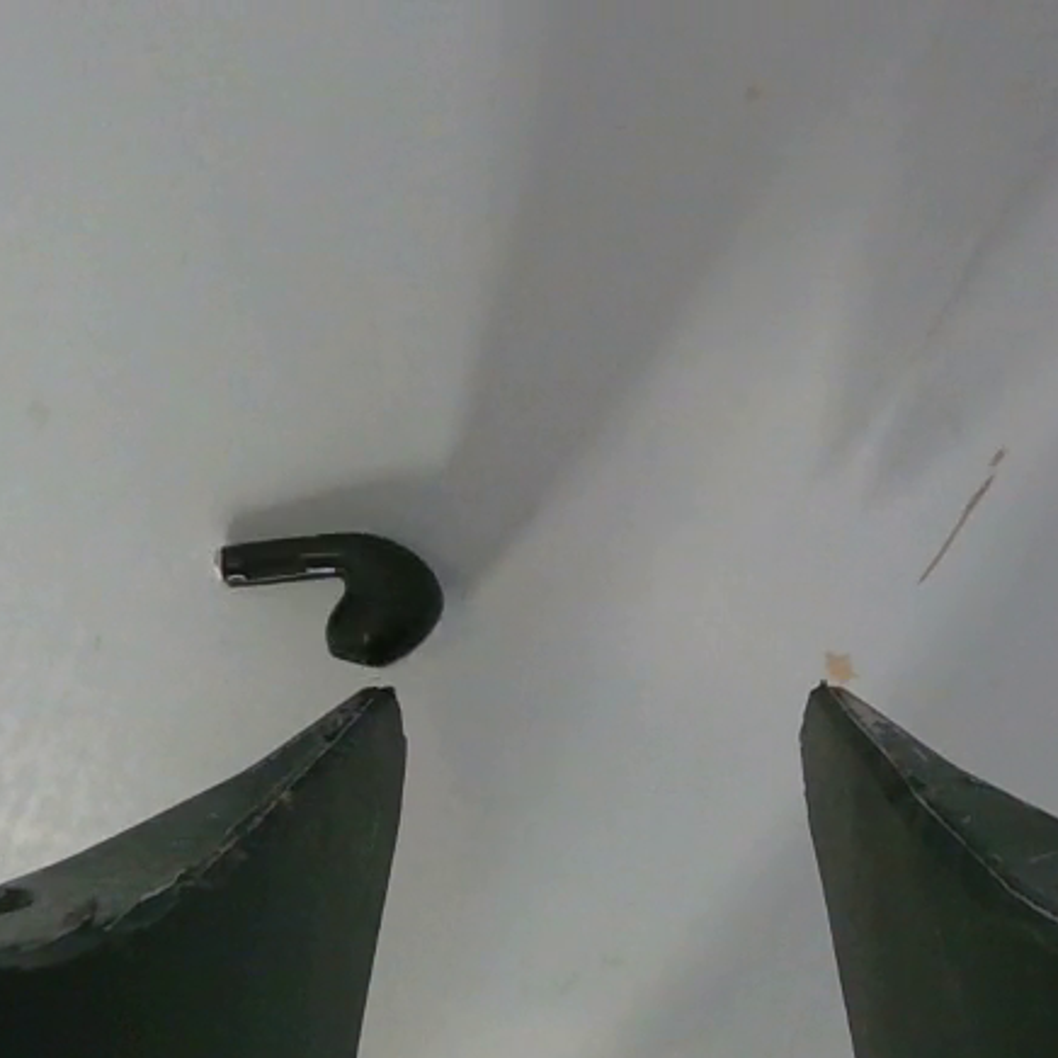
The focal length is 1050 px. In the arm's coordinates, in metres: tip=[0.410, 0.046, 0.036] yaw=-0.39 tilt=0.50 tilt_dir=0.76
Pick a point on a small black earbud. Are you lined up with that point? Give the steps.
Small black earbud: pixel (387, 617)
Where the gripper would land: (573, 638)
Error right in the image ≈ -0.028 m
Error up in the image ≈ 0.009 m
Image right, in the arm's axes = (cos(yaw), sin(yaw)) = (cos(-0.39), sin(-0.39)) = (0.925, -0.380)
Image up, in the arm's axes = (-sin(yaw), cos(yaw)) = (0.380, 0.925)
Move = error right × image right + error up × image up = -0.028 × (0.925, -0.380) + 0.009 × (0.380, 0.925) = (-0.022, 0.019) m
Target = tip + move = (0.410, 0.046) + (-0.022, 0.019) = (0.388, 0.065) m
Distance to move = √((-0.022)² + 0.019²) = 0.029 m
Lined up (within 0.02 m)? 0.029 ≥ 0.02, so no
